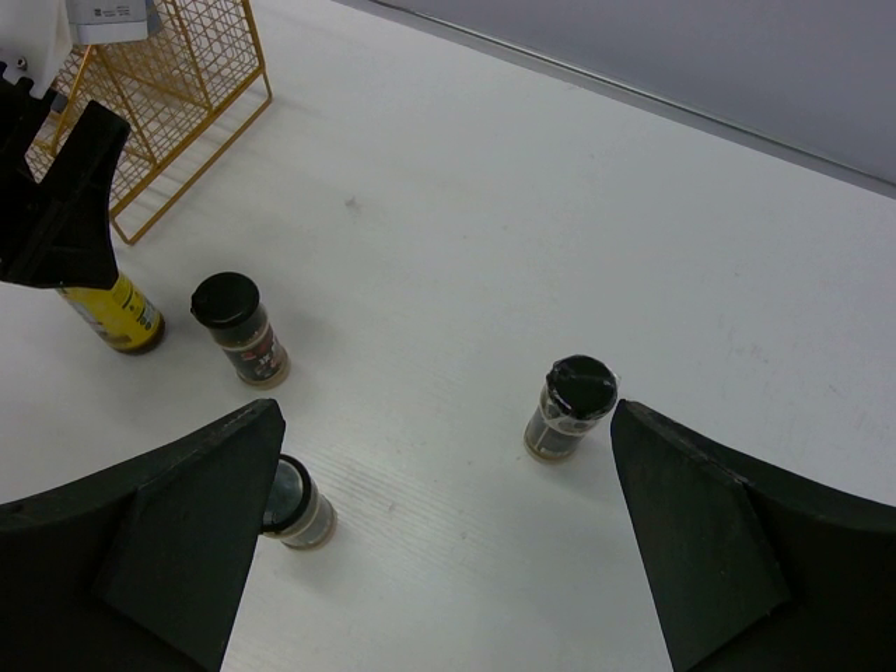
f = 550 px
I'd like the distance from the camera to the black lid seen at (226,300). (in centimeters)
about 33.6 cm
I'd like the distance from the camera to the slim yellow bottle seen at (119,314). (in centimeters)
about 38.5 cm
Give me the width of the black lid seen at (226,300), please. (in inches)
about 1.5 in
